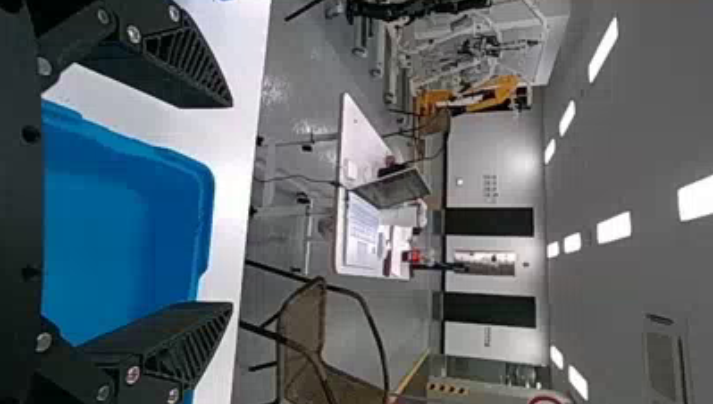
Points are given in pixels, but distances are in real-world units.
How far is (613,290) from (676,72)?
7.983 feet

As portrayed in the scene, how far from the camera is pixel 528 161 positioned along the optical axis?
308.71 inches

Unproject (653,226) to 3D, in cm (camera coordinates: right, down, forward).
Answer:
(282.3, 23.0, 357.4)

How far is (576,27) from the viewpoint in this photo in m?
6.077

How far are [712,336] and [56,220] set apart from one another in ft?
12.321

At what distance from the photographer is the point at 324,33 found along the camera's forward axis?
2.943m

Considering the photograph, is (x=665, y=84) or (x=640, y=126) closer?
(x=665, y=84)

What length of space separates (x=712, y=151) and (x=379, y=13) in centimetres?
278.1

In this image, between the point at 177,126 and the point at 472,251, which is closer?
the point at 177,126

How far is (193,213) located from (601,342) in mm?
5578

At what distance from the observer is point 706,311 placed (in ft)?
8.954

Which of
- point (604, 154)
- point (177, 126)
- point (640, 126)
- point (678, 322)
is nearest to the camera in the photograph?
point (177, 126)

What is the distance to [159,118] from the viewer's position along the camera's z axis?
479mm

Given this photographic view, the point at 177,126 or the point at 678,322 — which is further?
the point at 678,322

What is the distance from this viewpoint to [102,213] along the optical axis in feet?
1.304

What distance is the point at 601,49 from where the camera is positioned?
16.411ft

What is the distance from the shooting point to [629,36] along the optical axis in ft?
13.870

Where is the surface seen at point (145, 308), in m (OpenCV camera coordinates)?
(-0.229, 0.116, 0.425)

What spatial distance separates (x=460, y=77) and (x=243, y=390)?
4.718 metres

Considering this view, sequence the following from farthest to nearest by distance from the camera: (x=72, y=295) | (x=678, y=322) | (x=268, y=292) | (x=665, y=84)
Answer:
(x=665, y=84)
(x=678, y=322)
(x=268, y=292)
(x=72, y=295)

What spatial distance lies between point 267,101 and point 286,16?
1.853 ft

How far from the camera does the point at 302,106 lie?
2.610 metres

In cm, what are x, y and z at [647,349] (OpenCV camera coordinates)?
(269.7, 136.8, 347.6)
